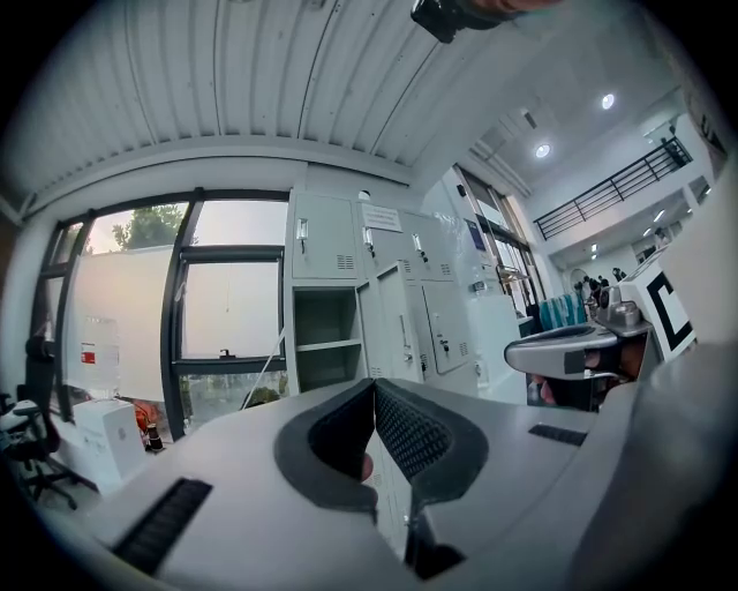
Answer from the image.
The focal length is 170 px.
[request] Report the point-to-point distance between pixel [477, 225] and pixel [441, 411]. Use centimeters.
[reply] 285 centimeters
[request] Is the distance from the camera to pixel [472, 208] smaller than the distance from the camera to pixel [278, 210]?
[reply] no
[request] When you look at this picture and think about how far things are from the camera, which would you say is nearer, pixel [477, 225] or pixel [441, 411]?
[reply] pixel [441, 411]
